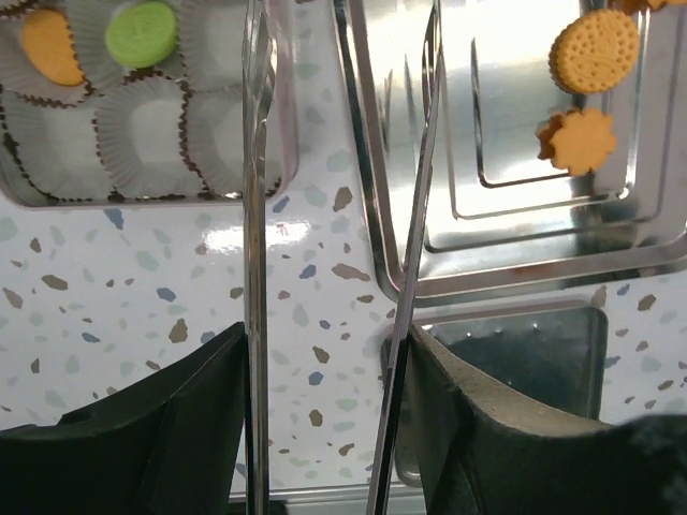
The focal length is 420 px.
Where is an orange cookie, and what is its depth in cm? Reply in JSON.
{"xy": [583, 144], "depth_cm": 27.7}
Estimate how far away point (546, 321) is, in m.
0.345
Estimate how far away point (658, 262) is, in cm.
31.7
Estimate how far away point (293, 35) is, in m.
0.270
